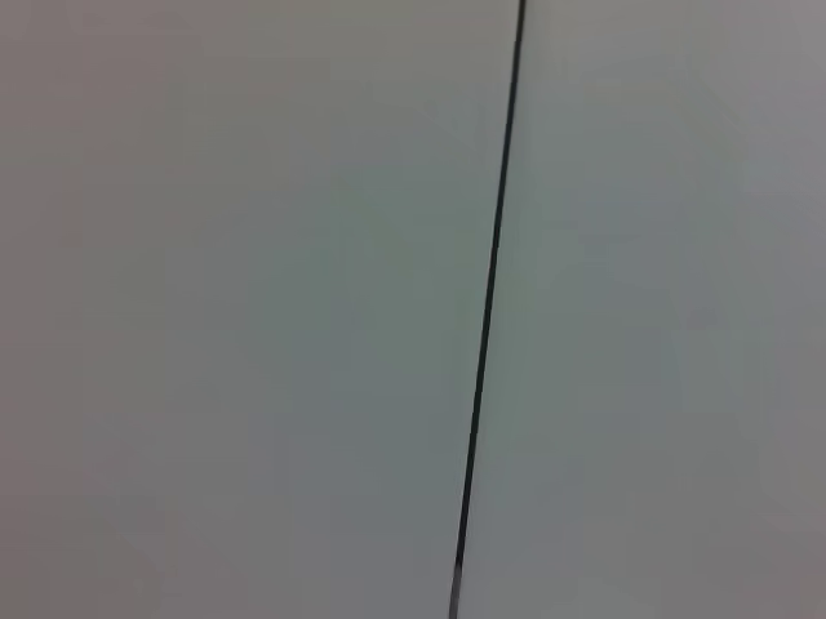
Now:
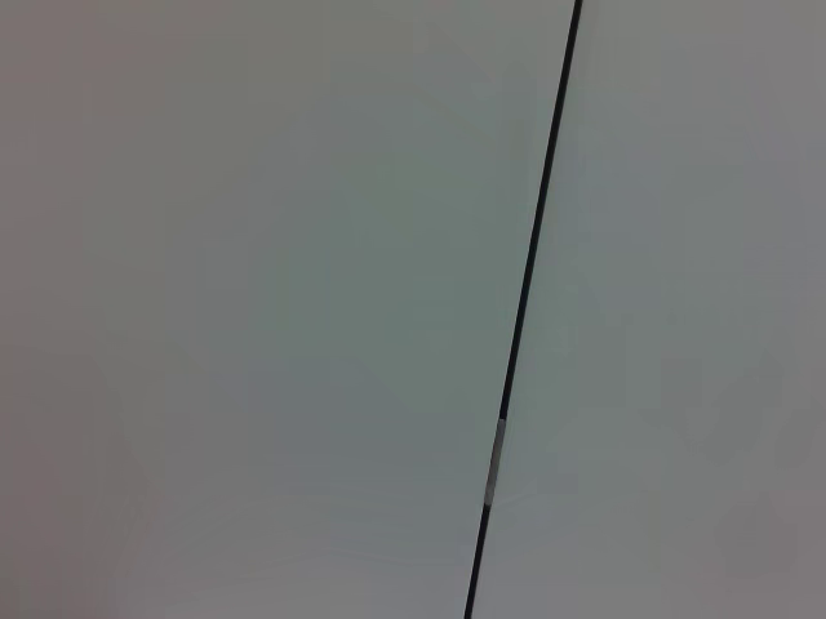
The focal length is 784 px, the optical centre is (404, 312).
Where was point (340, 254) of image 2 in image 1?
[307, 429]
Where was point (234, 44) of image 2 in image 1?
[213, 254]
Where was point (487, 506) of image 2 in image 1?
out of view
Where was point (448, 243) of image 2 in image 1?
[402, 414]
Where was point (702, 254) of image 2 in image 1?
[624, 415]
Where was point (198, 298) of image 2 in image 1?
[181, 476]
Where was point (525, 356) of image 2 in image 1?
[477, 515]
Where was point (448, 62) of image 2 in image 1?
[394, 260]
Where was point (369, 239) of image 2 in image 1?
[332, 414]
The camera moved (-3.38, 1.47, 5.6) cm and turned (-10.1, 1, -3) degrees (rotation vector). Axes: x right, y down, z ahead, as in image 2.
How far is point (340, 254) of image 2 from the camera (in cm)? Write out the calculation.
Match in image 1: (307, 429)
Lens distortion: small
Without the rotation = (307, 429) rotated by (10.1, -1, 3) degrees = (292, 285)
Shift in x = 292 - 340 = -48 px
Pixels from centre = 292 - 404 = -112 px
Depth = (focal length * move right - pixels from centre * move ahead) / shift = (784 * (-3.38) - (-112) * 5.6) / (-48) = (-2649.92 - (-627.2)) / (-48) = -2022.72 / (-48) = 42.1 cm
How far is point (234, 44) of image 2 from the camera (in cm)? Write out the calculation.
Match in image 1: (213, 254)
Lens distortion: small
Without the rotation = (213, 254) rotated by (10.1, -1, 3) degrees = (199, 100)
Shift in y = 100 - 44 = 56 px
Pixels from centre = 100 - 312 = -212 px
Depth = (focal length * move down - pixels from centre * move ahead) / shift = (784 * 1.47 - (-212) * 5.6) / 56 = (1152.48 - (-1187.2)) / 56 = 2339.68 / 56 = 41.8 cm
